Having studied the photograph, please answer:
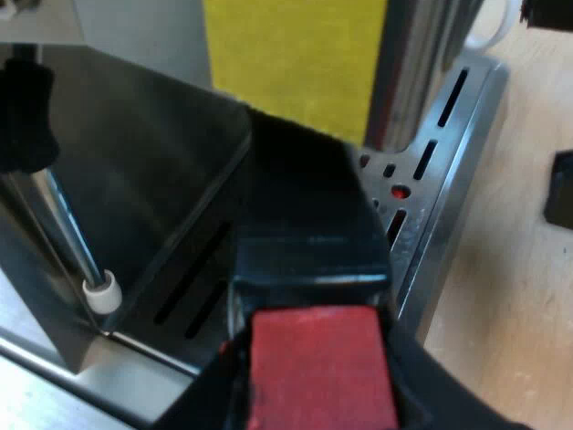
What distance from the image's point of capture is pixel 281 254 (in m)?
0.082

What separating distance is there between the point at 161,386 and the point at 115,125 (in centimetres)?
10.7

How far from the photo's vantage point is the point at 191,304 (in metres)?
0.251

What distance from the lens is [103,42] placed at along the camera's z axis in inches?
3.32

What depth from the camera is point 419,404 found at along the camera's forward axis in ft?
0.257

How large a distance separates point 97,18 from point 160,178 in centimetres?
16.6

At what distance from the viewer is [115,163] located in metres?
0.211

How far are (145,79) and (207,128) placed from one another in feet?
0.207

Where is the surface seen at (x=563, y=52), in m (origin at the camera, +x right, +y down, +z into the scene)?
(0.249, -0.146, 0.504)

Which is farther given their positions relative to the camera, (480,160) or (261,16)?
(480,160)

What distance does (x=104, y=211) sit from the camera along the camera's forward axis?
214 millimetres

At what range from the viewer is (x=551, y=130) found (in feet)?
1.421

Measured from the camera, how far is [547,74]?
481 millimetres

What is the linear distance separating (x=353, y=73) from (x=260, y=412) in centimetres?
4.6

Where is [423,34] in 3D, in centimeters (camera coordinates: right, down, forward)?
(1.6, -2.1, 6.6)

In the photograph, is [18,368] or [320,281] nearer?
[320,281]

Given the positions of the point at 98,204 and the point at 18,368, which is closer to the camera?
the point at 98,204
